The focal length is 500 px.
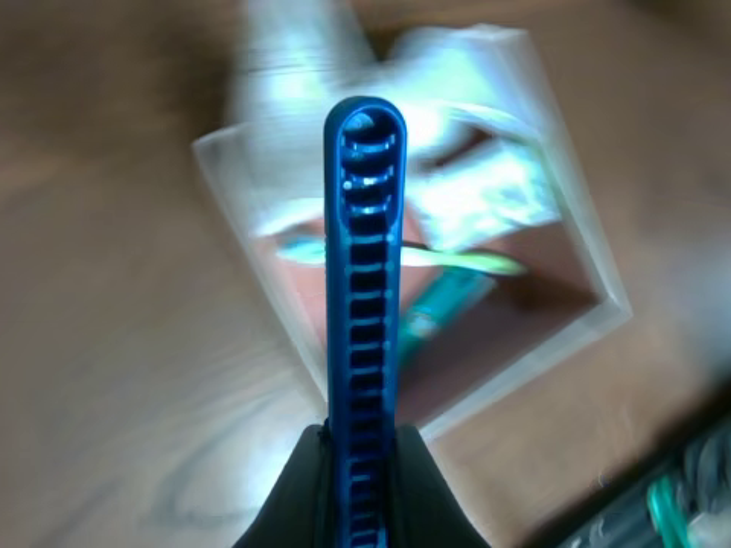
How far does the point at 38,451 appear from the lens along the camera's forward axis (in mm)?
292

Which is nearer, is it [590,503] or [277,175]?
[277,175]

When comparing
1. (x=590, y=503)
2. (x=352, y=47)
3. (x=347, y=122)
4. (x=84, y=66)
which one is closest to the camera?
(x=347, y=122)

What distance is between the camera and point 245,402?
332mm

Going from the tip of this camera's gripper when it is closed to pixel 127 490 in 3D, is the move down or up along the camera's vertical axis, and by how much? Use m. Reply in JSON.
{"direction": "down", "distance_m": 0.104}

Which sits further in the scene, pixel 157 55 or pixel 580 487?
pixel 580 487

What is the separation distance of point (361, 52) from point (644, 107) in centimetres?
27.0

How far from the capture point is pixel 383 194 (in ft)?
0.236

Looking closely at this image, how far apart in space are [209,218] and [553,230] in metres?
0.231

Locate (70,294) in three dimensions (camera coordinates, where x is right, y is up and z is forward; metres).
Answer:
(-0.185, -0.013, 0.302)

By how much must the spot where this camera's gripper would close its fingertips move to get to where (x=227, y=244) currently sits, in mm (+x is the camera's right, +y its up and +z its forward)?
(-90, 54, 238)

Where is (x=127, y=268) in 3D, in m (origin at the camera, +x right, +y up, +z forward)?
(-0.154, 0.004, 0.313)

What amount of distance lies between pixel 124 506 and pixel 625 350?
407mm

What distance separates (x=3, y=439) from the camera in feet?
0.941

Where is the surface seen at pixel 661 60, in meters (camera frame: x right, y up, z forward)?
(0.274, 0.199, 0.464)

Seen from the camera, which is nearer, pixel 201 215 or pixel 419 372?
pixel 201 215

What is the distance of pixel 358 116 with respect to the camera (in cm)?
6.9

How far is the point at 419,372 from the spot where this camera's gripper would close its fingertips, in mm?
273

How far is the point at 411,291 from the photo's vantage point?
1.217ft

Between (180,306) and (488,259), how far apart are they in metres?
0.227

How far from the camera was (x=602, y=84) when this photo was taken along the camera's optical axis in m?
0.441

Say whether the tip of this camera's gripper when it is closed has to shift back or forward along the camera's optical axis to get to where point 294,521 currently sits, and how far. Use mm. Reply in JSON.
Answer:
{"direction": "back", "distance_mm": 35}

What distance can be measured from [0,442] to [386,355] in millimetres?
317

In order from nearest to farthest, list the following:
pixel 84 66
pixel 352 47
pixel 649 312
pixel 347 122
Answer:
1. pixel 347 122
2. pixel 84 66
3. pixel 352 47
4. pixel 649 312

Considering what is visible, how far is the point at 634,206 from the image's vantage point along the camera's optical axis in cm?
44.4

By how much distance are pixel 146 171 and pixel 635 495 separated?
0.453 m

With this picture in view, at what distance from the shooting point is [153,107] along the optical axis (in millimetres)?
323
